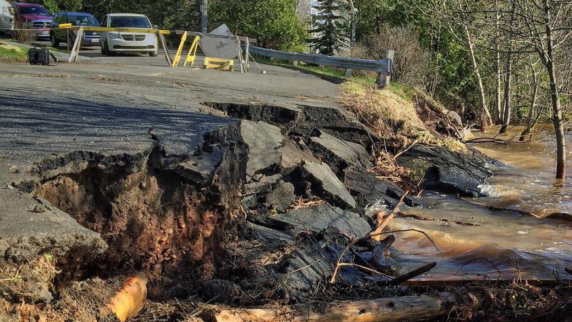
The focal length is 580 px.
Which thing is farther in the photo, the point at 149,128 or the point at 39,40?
the point at 39,40

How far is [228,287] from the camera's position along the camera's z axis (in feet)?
14.3

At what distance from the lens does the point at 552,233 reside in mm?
7773

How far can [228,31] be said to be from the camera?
1725 cm

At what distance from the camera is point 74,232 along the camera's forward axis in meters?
3.22

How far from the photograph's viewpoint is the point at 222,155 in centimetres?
493

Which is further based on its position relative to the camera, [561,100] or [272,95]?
[561,100]

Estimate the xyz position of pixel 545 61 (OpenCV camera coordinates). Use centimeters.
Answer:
(449, -172, 1002)

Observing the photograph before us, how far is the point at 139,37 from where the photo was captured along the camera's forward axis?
2139 cm

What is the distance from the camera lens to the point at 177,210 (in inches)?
175

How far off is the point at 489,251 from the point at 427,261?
869 millimetres

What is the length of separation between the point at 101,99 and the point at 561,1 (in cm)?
660

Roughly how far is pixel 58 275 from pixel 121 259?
631 mm

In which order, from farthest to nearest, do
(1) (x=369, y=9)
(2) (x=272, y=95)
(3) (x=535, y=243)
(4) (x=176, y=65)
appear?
1. (1) (x=369, y=9)
2. (4) (x=176, y=65)
3. (2) (x=272, y=95)
4. (3) (x=535, y=243)

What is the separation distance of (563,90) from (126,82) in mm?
7818

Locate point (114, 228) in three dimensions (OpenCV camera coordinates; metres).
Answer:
(-1.21, 0.48, 4.08)

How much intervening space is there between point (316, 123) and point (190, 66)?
8016 millimetres

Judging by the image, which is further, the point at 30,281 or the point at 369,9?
the point at 369,9

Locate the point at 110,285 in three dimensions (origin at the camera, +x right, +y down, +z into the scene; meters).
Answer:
(-1.14, 0.81, 3.76)

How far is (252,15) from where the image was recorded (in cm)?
2648

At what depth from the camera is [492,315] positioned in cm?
447

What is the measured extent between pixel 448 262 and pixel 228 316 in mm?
3456

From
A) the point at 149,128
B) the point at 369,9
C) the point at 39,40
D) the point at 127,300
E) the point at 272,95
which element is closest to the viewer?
the point at 127,300
